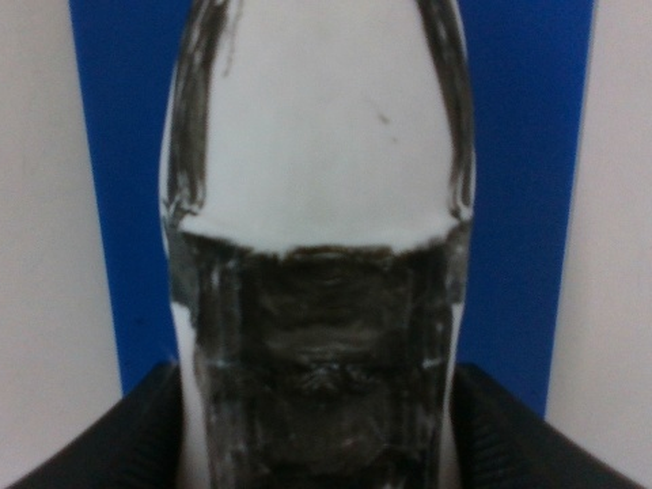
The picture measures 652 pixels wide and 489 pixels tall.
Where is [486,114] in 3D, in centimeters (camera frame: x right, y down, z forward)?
(3.3, -2.7, 13.2)

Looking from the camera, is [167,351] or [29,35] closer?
[29,35]

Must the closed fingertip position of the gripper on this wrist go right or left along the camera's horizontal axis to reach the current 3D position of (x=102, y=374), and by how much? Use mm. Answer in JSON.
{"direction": "left", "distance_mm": 48}

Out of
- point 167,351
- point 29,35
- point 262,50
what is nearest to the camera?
point 262,50

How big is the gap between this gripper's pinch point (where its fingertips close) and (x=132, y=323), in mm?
46

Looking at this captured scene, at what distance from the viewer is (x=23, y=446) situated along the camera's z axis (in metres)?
0.14

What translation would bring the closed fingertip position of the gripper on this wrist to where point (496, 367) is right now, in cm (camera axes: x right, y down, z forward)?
(4.3, -0.4, 3.1)

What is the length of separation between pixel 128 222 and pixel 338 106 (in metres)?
0.06

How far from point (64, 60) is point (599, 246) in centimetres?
12.1

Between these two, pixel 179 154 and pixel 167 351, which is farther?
pixel 167 351

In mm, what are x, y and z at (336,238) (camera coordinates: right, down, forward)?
(1, -1, 85)

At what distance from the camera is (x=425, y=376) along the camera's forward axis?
0.300ft

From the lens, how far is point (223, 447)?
87mm

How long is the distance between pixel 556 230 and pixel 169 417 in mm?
93

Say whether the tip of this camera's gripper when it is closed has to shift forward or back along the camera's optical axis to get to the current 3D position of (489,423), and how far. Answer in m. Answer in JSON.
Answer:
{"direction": "back", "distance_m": 0.024}

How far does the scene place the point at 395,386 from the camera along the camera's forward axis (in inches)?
3.43

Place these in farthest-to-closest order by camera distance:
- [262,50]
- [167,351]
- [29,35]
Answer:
[167,351], [29,35], [262,50]

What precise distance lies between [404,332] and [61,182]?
7.9cm

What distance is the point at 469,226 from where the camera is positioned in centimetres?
13.0

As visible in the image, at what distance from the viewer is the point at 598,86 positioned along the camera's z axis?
0.13m

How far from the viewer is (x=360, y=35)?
0.275ft

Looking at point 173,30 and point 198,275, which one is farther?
point 173,30

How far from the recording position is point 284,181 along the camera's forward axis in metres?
0.08

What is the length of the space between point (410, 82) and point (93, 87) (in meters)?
0.07

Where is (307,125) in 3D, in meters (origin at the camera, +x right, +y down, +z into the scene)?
(-0.003, -0.016, 0.084)

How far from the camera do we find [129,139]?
0.404 feet

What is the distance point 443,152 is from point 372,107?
1.2 centimetres
